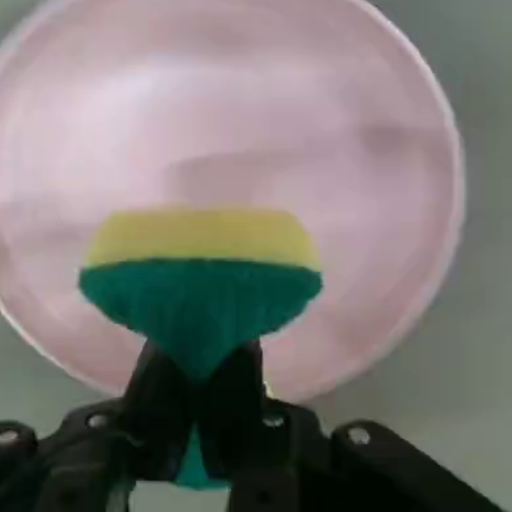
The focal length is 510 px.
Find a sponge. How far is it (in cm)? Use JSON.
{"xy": [200, 280], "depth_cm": 13.4}
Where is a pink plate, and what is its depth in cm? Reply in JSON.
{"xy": [192, 77], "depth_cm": 19.8}
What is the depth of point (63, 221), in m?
0.22
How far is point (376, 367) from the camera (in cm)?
26.7
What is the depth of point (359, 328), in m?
0.23
